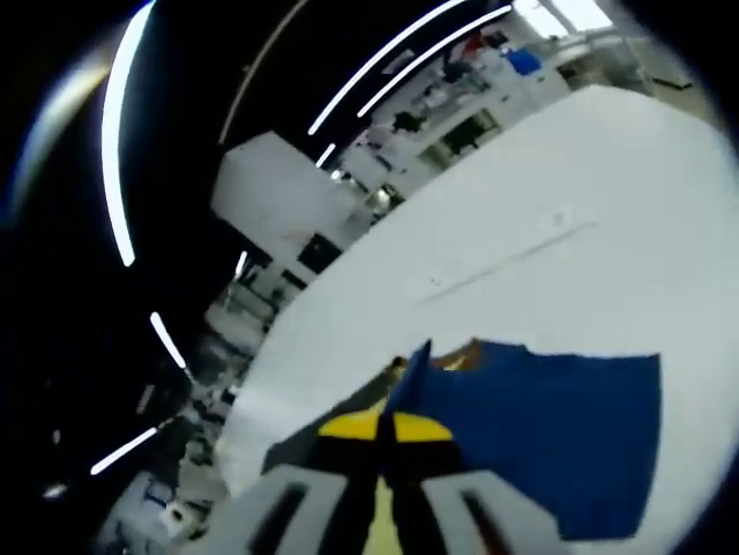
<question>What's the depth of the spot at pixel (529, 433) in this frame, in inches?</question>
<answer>About 5.5 in</answer>
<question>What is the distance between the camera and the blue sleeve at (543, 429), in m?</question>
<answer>About 0.134 m</answer>
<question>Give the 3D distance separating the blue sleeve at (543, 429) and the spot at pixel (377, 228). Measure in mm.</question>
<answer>About 1000 mm</answer>
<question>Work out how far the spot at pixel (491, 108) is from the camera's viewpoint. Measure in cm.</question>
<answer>About 136.4 cm</answer>
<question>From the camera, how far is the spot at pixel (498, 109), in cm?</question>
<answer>About 134.2 cm</answer>
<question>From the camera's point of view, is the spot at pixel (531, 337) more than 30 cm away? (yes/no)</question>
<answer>No</answer>
